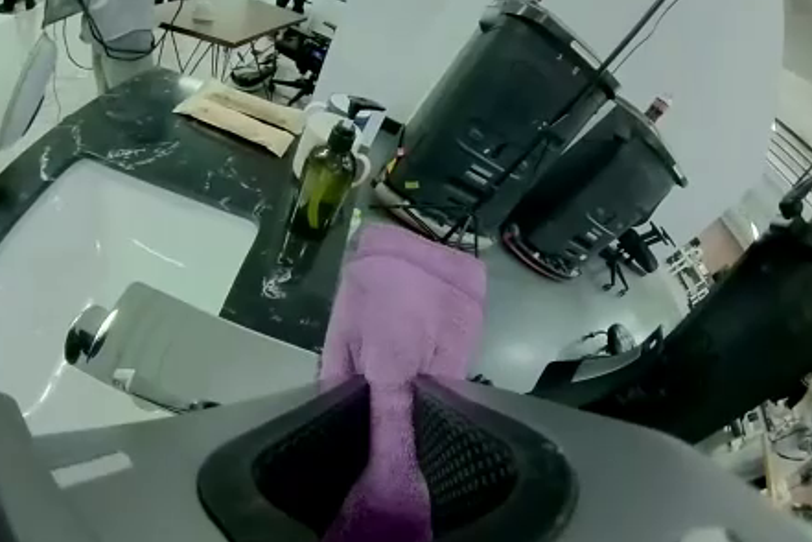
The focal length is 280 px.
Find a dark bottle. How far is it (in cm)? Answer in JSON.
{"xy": [332, 166], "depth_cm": 29.3}
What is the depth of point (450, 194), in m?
1.204
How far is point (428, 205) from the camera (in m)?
1.253
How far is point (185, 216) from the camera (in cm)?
30.1
